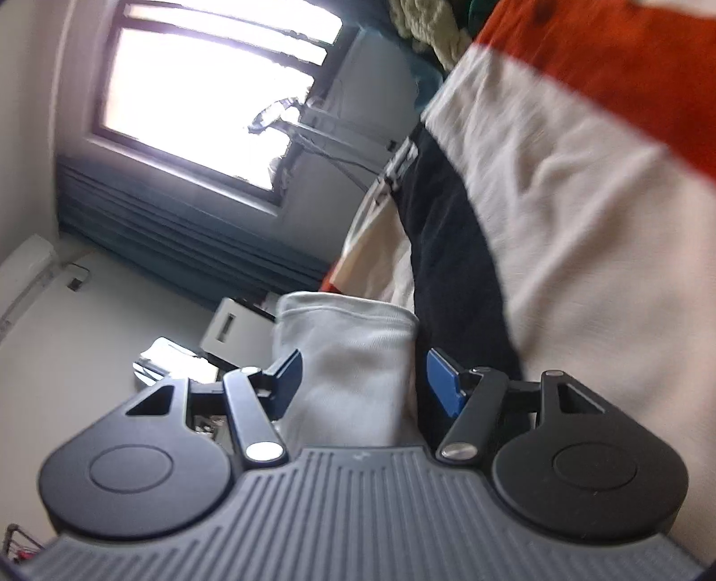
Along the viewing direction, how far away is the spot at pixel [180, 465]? Depth: 0.048 m.
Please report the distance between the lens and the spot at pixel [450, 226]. Around 0.275 m.
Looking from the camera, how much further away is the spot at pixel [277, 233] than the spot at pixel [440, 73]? Estimated 0.784 m.
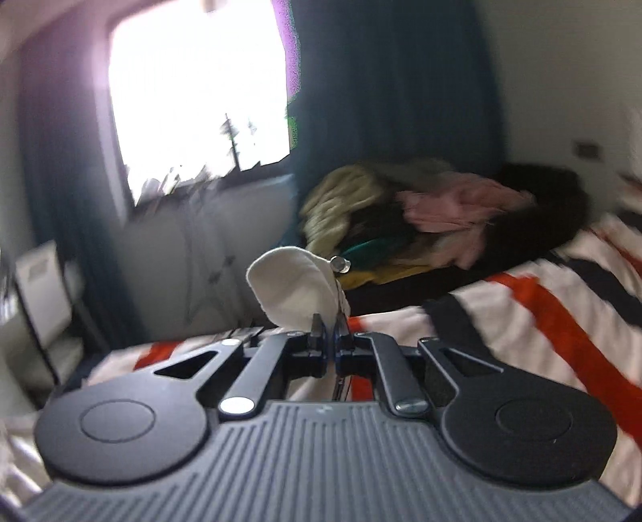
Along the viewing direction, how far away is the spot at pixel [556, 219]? Depth: 0.914 m.
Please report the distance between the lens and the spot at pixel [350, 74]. Around 1.383 m.
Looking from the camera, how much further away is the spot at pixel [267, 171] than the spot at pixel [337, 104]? Estimated 0.224 m.
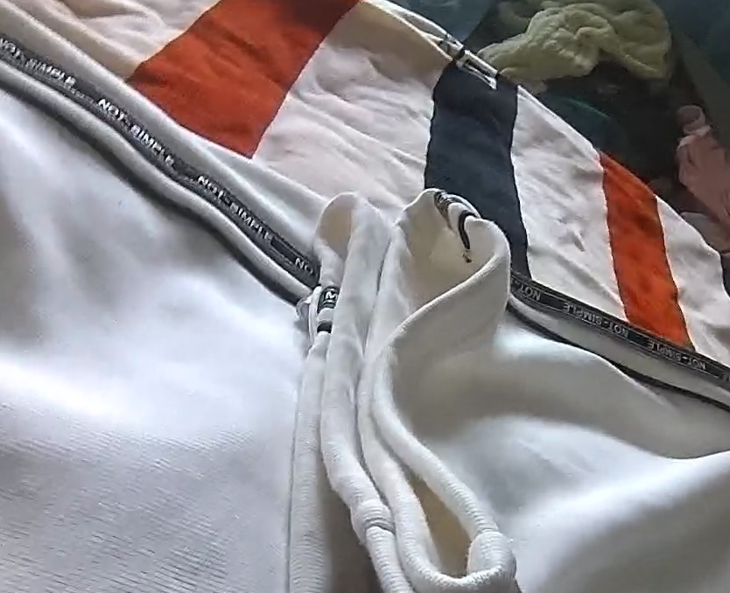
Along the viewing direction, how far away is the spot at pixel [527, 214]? Depth: 0.534 m.
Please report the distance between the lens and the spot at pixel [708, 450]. Around 0.322 m.
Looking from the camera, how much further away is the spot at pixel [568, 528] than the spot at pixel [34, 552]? Estimated 0.103 m.
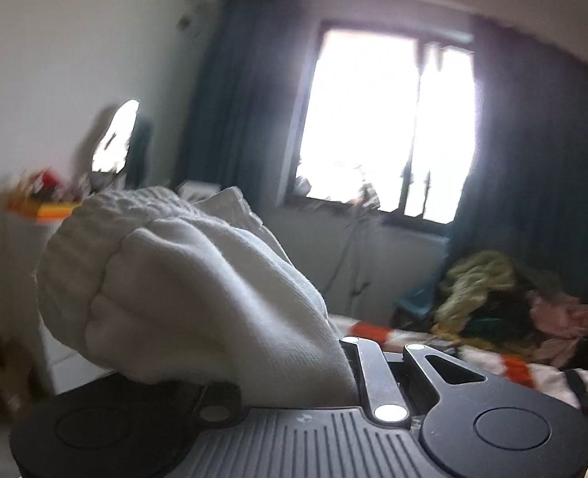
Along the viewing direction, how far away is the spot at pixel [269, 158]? Depth: 1.878 m.
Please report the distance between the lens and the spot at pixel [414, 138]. Around 1.765 m.
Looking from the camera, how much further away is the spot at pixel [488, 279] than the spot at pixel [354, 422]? Estimated 1.189 m.
